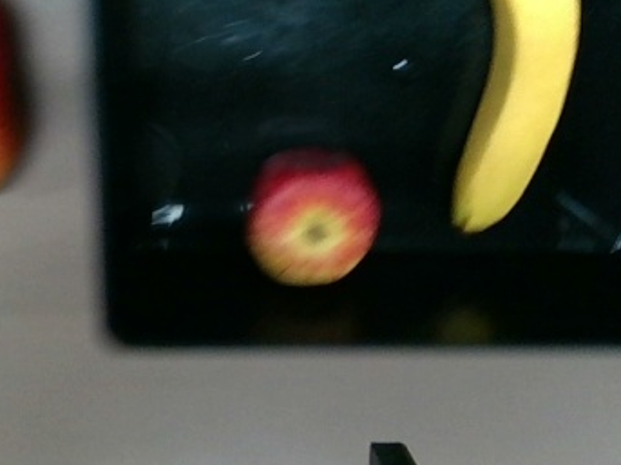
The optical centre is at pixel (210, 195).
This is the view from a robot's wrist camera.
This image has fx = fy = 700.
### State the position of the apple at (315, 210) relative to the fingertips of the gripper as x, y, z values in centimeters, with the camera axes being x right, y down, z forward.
(6.4, -5.5, 19.1)

